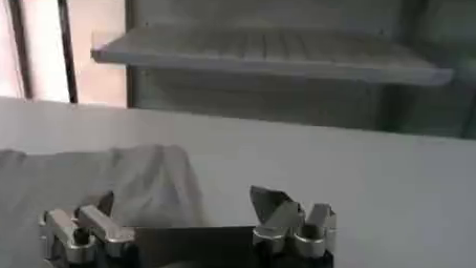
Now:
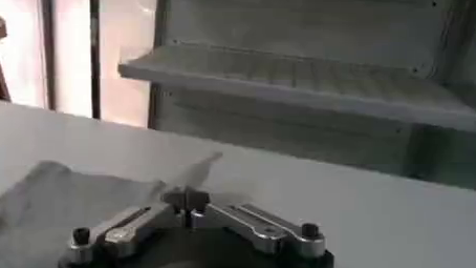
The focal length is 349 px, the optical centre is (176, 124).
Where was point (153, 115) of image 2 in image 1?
[132, 95]
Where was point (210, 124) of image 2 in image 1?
[188, 102]
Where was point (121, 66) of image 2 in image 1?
[94, 52]
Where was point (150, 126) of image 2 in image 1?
[130, 106]
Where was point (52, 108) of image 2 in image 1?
[29, 97]
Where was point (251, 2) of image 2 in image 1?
out of view
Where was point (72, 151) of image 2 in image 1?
[48, 136]
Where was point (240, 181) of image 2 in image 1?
[209, 148]
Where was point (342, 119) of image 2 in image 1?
[315, 86]
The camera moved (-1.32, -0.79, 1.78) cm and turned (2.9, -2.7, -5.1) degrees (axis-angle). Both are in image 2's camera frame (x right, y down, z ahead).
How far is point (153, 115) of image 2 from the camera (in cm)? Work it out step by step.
In image 1: (132, 95)
Lens distortion: small
Corrected for the turn = (132, 95) rotated by (-2.9, 2.7, 5.1) degrees = (151, 110)
Disparity in y = 110 − 115 = -5 px, too small to triangulate
Estimated depth ≈ 137.9 cm
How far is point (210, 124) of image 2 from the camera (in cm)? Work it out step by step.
In image 1: (188, 102)
Lens distortion: small
Corrected for the turn = (188, 102) rotated by (-2.9, 2.7, 5.1) degrees = (206, 122)
Disparity in x = 206 − 210 = -4 px, too small to triangulate
Estimated depth ≈ 133.2 cm
